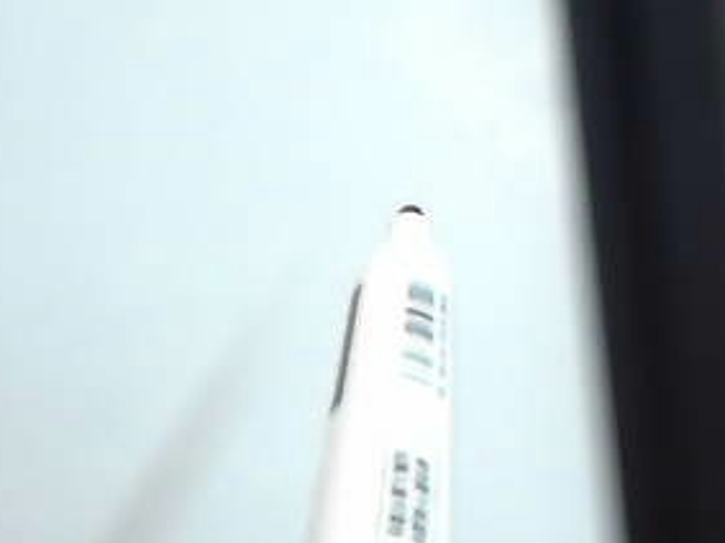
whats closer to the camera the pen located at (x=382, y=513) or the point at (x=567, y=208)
the pen located at (x=382, y=513)

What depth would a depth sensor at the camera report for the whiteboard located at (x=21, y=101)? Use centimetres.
27.4 centimetres

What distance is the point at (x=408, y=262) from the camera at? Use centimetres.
15.5 centimetres

